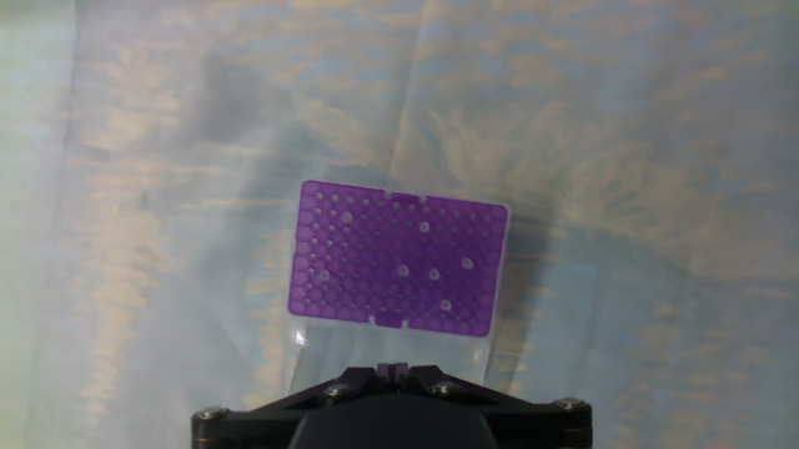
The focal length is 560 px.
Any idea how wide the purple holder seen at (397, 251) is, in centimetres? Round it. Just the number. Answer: 8
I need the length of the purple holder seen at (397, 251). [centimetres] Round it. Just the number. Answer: 12
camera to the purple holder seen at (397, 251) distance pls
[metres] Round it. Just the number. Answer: 0.32
